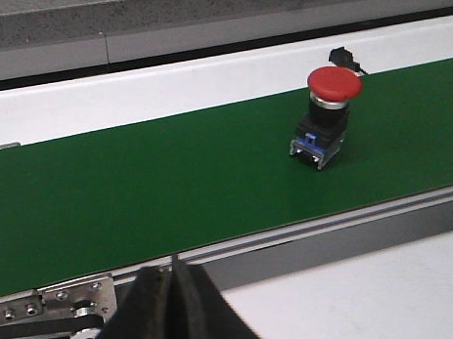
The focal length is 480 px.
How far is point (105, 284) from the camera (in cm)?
34.6
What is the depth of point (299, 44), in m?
0.662
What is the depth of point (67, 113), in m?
0.571
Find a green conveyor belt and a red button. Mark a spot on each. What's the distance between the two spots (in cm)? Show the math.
Green conveyor belt: at (44, 213), depth ≈ 37.9 cm
Red button: at (331, 82), depth ≈ 35.6 cm
Offset across the image ≈ 23.8 cm
Depth offset = 37.9 - 35.6 = 2.3 cm
Straight-line distance = √(offset across the image² + depth offset²) = √(23.8² + 2.3²) = 23.9 cm
